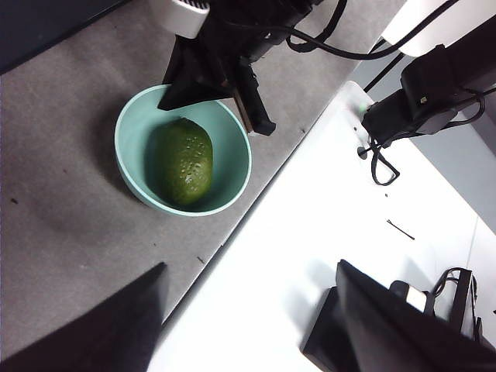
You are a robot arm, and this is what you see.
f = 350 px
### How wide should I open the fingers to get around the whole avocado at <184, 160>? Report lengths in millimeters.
About 46 millimeters

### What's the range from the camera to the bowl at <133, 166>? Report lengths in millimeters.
About 319 millimeters

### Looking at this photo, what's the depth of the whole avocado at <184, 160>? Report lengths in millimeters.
About 295 millimeters

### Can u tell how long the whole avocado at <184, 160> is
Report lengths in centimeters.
About 8 centimeters

